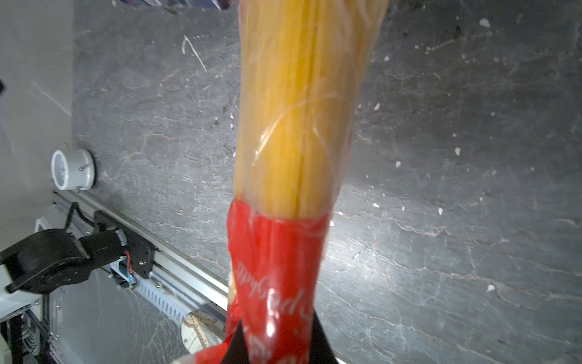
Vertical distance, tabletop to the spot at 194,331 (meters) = 0.036
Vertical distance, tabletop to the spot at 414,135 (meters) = 0.000
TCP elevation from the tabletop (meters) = 0.170
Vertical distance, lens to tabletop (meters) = 0.250
